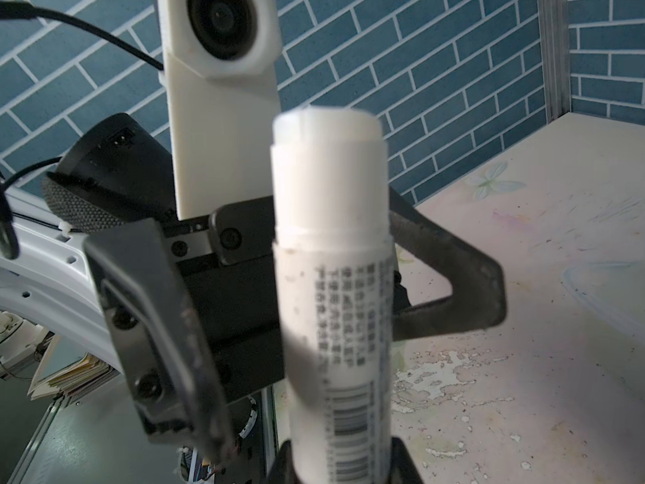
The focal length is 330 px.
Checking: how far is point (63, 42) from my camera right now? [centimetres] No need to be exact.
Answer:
50 centimeters
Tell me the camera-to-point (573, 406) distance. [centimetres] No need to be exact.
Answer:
29 centimeters
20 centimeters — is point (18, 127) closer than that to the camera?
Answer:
No
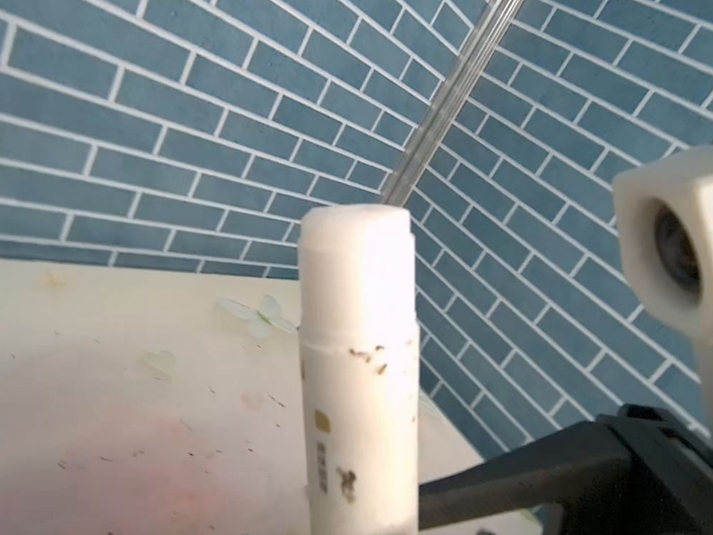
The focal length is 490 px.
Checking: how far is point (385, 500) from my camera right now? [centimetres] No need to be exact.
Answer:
9 centimeters
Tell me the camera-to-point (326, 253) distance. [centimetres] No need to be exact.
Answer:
8 centimeters
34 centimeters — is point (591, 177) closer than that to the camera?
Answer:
No
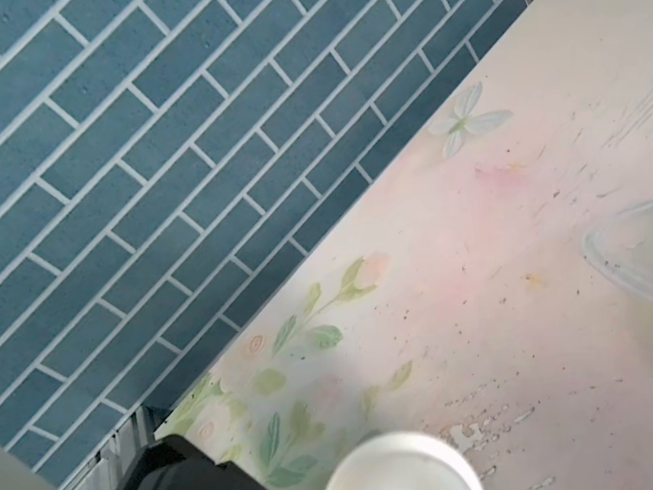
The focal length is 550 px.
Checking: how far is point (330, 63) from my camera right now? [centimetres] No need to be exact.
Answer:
67 centimeters
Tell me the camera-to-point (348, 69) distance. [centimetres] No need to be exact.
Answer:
68 centimeters
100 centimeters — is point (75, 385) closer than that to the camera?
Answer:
Yes
